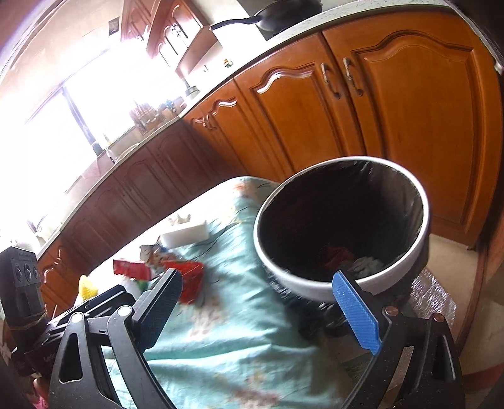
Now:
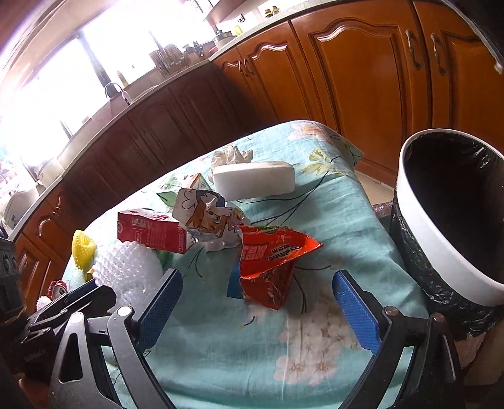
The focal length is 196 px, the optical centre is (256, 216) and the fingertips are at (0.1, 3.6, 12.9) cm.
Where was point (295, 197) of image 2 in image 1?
[211, 242]
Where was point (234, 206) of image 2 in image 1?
[174, 251]
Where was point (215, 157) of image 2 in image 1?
[166, 222]
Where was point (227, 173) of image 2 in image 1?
[167, 233]
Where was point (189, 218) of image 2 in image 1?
[147, 260]
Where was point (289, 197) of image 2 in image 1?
[208, 242]
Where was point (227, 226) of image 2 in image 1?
[167, 262]
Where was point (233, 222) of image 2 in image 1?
[170, 260]
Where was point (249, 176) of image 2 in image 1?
[179, 233]
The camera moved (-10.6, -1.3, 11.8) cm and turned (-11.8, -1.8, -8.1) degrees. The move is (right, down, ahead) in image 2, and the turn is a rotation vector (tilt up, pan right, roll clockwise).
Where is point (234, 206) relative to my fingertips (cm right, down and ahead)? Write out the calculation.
Match in image 1: (174, 251)
Lens distortion: too large to triangulate
Estimated depth ≈ 18.3 cm
Right of the camera = (x - centre x) * depth / focal length = (234 - 256) * 18.3 / 196 = -2.1 cm
Down from the camera = (y - centre y) * depth / focal length = (206 - 216) * 18.3 / 196 = -0.9 cm
From the fingertips = (right, down, depth) - fingertips = (-2.1, -0.9, 18.3) - (0.1, 3.6, 12.9) = (-2.2, -4.5, 5.4) cm
Would closing now pinch that exact spot? no
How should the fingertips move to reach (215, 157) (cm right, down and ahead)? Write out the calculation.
Match in image 1: (166, 222)
Lens distortion: too large to triangulate
Estimated depth ≈ 23.5 cm
Right of the camera ≈ -5.2 cm
Down from the camera ≈ -7.5 cm
From the fingertips = (right, down, depth) - fingertips = (-5.2, -7.5, 23.5) - (0.1, 3.6, 12.9) = (-5.3, -11.1, 10.6) cm
Would closing now pinch that exact spot? no
